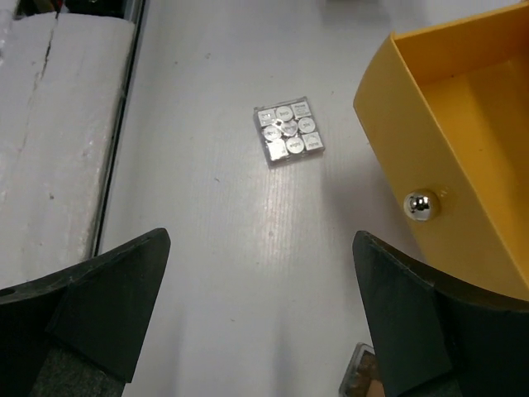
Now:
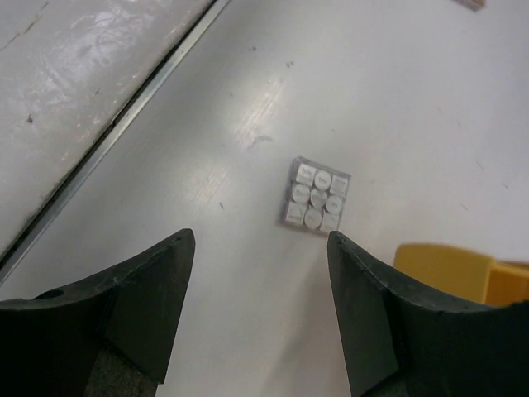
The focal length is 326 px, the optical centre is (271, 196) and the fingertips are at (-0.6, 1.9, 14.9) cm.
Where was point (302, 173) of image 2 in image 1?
[263, 118]
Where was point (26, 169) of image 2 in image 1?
[64, 230]
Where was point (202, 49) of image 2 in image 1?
[139, 86]
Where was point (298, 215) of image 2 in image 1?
[282, 149]
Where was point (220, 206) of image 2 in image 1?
[216, 180]
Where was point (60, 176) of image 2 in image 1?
[91, 219]
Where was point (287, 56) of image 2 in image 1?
[202, 51]
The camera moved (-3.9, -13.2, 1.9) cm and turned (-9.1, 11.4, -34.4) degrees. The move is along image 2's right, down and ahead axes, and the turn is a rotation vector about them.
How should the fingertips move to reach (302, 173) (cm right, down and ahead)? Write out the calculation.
Same point in image 1: (263, 118)
Lens distortion: small
Without the rotation = (263, 118) rotated by (9.1, -11.4, 34.4) degrees = (264, 53)
Shift in y = 53 - 173 = -120 px
Pixels from centre = 53 - 196 = -143 px
Depth = (focal length * move down - pixels from centre * move ahead) / shift = (326 * (-13.2) - (-143) * 1.9) / (-120) = (-4303.2 - (-271.7)) / (-120) = -4031.5 / (-120) = 33.6 cm
Right of the camera = (x - centre x) * depth / focal length = (302 - 271) * 33.6 / 326 = 3.2 cm
Down from the camera = (y - centre y) * depth / focal length = (173 - 196) * 33.6 / 326 = -2.4 cm
Offset = (right, down, depth) - fingertips = (3.2, -2.4, 33.6) - (-0.6, 1.9, 14.9) = (3.8, -4.3, 18.7) cm
Between the fingers? no
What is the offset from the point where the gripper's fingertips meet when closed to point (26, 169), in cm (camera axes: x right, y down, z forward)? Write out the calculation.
Same point in image 1: (64, 230)
Lens distortion: small
Without the rotation = (64, 230) rotated by (9.1, -11.4, 34.4) degrees = (-8, 13)
Shift in y = 13 - 169 = -156 px
Pixels from centre = 13 - 196 = -183 px
Depth = (focal length * move down - pixels from centre * move ahead) / shift = (326 * (-13.2) - (-183) * 1.9) / (-156) = (-4303.2 - (-347.7)) / (-156) = -3955.5 / (-156) = 25.4 cm
Right of the camera ~ -19.4 cm
Down from the camera ~ -2.1 cm
Offset = (right, down, depth) - fingertips = (-19.4, -2.1, 25.4) - (-0.6, 1.9, 14.9) = (-18.8, -4.0, 10.5) cm
Between the fingers? no
